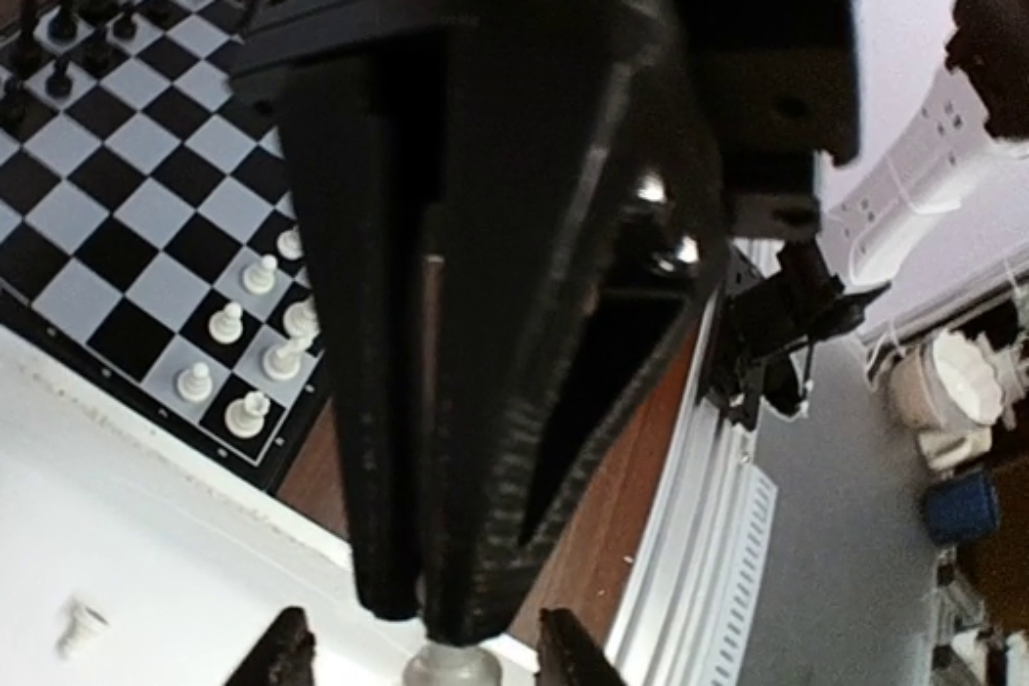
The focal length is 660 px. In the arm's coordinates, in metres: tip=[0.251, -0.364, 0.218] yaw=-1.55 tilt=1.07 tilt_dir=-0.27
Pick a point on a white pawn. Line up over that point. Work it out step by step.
White pawn: at (243, 417)
Going straight down, the gripper lands at: (428, 639)
Error right in the picture ≈ 0.001 m
Error up in the picture ≈ 0.103 m
Picture right, in the arm's axes = (cos(yaw), sin(yaw)) = (cos(-1.55), sin(-1.55)) = (0.021, -1.000)
Picture up, in the arm's axes = (-sin(yaw), cos(yaw)) = (1.000, 0.021)
Move = error right × picture right + error up × picture up = 0.001 × (0.021, -1.000) + 0.103 × (1.000, 0.021) = (0.103, 0.001) m
Target = tip + move = (0.251, -0.364) + (0.103, 0.001) = (0.354, -0.363) m
Distance to move = √(0.103² + 0.001²) = 0.103 m
Lined up before the move (within 0.02 m)? 0.103 ≥ 0.02, so no
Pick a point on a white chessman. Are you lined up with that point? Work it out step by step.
White chessman: at (282, 358)
Going straight down, the gripper lands at: (428, 639)
Error right in the picture ≈ 0.014 m (as if seen from straight overhead; perspective puts the point's pixel left of the landing spot)
Error up in the picture ≈ 0.133 m
Picture right, in the arm's axes = (cos(yaw), sin(yaw)) = (cos(-1.55), sin(-1.55)) = (0.021, -1.000)
Picture up, in the arm's axes = (-sin(yaw), cos(yaw)) = (1.000, 0.021)
Move = error right × picture right + error up × picture up = 0.014 × (0.021, -1.000) + 0.133 × (1.000, 0.021) = (0.133, -0.011) m
Target = tip + move = (0.251, -0.364) + (0.133, -0.011) = (0.384, -0.375) m
Distance to move = √(0.133² + (-0.011)²) = 0.133 m
Lined up (within 0.02 m)? 0.133 ≥ 0.02, so no
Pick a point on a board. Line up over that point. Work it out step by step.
Board: at (104, 219)
Going straight down, the gripper lands at: (428, 639)
Error right in the picture ≈ -0.085 m
Error up in the picture ≈ 0.187 m
Picture right, in the arm's axes = (cos(yaw), sin(yaw)) = (cos(-1.55), sin(-1.55)) = (0.021, -1.000)
Picture up, in the arm's axes = (-sin(yaw), cos(yaw)) = (1.000, 0.021)
Move = error right × picture right + error up × picture up = -0.085 × (0.021, -1.000) + 0.187 × (1.000, 0.021) = (0.185, 0.089) m
Target = tip + move = (0.251, -0.364) + (0.185, 0.089) = (0.436, -0.275) m
Distance to move = √(0.185² + 0.089²) = 0.205 m
Lined up before the move (within 0.02 m)? 0.205 ≥ 0.02, so no
